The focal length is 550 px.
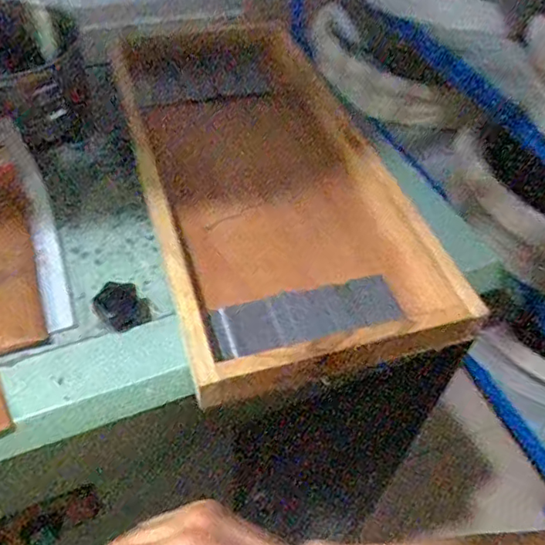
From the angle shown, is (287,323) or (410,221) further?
(410,221)

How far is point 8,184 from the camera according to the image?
0.42 meters

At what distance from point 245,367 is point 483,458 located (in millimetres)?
233

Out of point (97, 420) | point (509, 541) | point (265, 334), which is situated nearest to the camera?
point (97, 420)

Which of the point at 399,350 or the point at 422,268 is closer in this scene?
the point at 399,350

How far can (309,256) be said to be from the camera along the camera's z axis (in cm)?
44.3

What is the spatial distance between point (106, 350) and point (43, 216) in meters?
0.13

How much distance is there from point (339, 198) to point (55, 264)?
0.760 ft

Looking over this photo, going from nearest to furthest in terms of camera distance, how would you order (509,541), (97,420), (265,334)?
(97,420) < (265,334) < (509,541)

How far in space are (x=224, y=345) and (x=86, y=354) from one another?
0.09 m

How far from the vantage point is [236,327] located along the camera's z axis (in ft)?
1.20

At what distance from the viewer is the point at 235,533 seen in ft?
1.17

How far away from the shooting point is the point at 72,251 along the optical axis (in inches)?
16.13

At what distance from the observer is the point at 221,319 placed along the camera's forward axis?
0.37 m

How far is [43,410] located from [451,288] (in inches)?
10.76

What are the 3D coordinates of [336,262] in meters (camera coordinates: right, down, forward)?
(0.052, -0.008, 0.441)

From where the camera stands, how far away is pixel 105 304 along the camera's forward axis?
0.36 m

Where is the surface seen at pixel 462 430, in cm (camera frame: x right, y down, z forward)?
(14.7, 12.2, 42.2)

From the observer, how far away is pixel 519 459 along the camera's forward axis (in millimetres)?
421

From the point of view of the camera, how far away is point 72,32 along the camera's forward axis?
0.52 metres

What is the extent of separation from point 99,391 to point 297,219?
0.709 feet

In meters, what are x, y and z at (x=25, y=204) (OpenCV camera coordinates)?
(-0.189, -0.051, 0.416)

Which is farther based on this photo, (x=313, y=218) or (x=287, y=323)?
(x=313, y=218)
